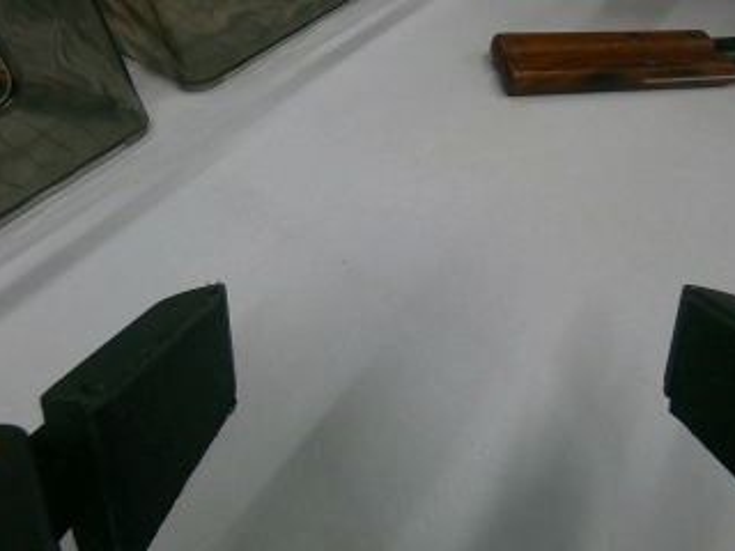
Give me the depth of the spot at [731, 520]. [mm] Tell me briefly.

About 105 mm from the camera.

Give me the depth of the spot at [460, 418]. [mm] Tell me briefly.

About 122 mm from the camera.

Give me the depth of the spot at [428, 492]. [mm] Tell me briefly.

About 113 mm from the camera.

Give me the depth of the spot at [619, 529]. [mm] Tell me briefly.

About 105 mm from the camera.

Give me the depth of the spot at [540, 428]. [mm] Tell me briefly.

About 120 mm from the camera.

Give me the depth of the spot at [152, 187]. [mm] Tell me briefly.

About 176 mm from the camera.

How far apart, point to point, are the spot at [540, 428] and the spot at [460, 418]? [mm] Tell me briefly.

It's about 20 mm.

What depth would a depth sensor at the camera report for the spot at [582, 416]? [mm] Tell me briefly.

I'd estimate 121 mm.

